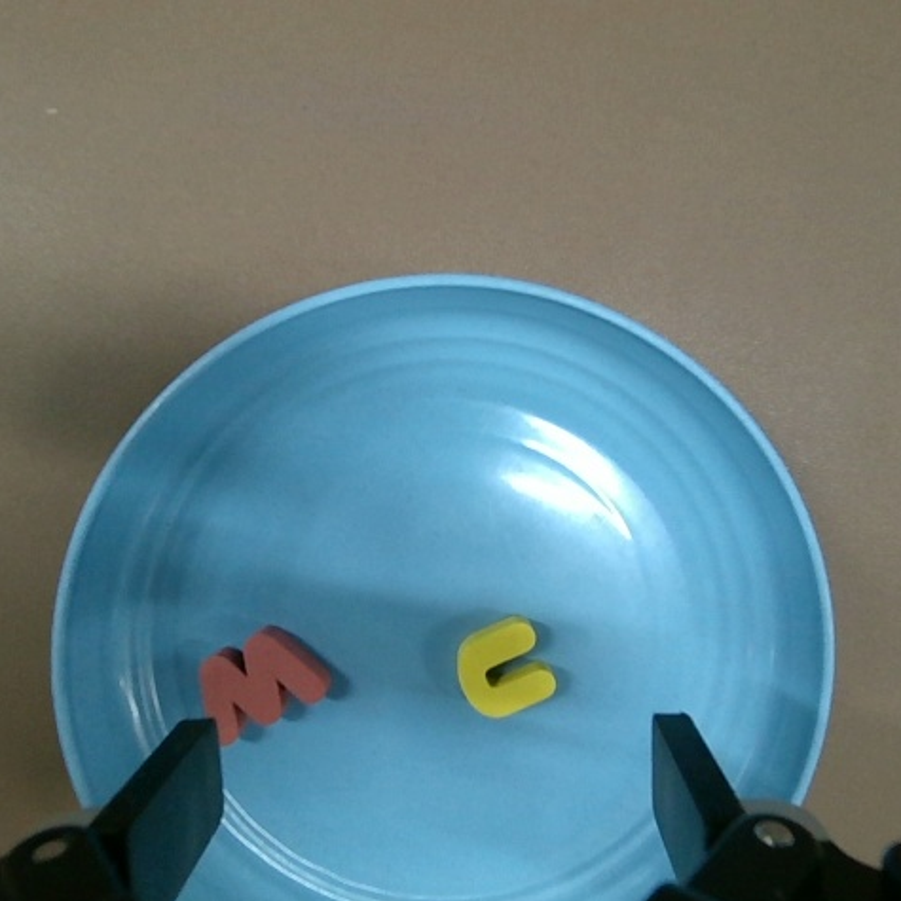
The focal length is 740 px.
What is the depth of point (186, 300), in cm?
19.9
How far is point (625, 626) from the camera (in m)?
0.206
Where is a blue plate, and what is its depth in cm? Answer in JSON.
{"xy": [672, 475], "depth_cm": 20.0}
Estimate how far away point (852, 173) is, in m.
0.205
